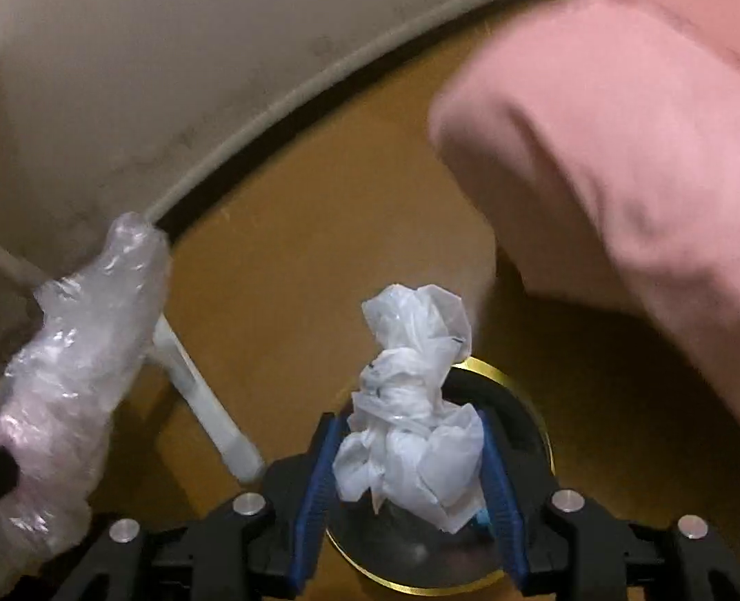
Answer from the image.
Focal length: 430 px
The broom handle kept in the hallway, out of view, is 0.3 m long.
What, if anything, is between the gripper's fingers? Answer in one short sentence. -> A crumpled white plastic bag or wrapper is between the fingers.
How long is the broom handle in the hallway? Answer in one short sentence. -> The broom handle is 0.3 m long.
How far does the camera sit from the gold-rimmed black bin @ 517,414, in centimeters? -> 41.2 cm
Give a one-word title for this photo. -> Tidying
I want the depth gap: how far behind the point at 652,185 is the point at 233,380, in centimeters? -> 49.7 cm
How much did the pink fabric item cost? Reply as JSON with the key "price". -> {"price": "can't tell from the photo"}
